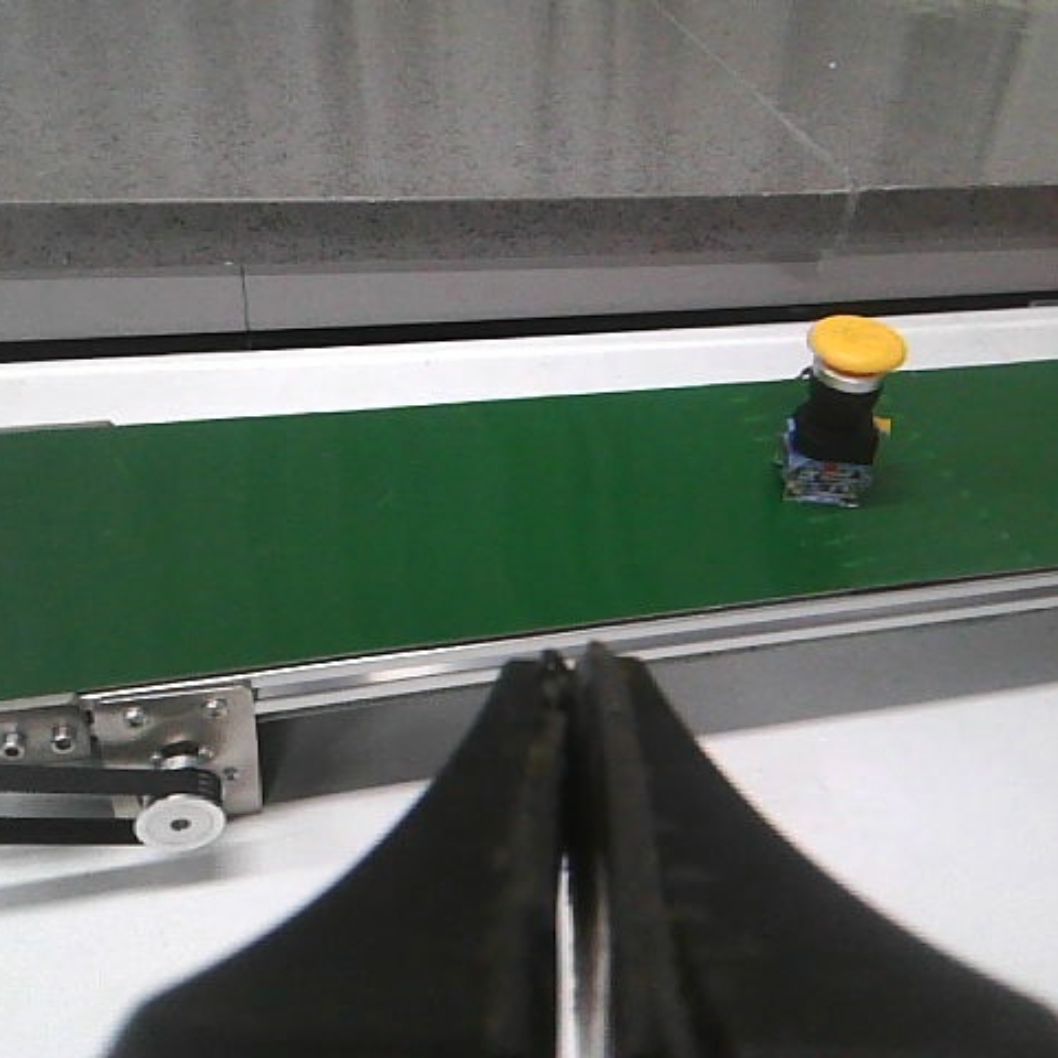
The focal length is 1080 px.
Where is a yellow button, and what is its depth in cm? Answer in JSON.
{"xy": [849, 342], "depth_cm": 42.9}
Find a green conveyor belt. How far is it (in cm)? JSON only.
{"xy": [56, 560], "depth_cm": 39.4}
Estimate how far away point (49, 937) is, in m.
0.354
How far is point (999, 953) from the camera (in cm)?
37.9
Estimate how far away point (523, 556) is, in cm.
41.8
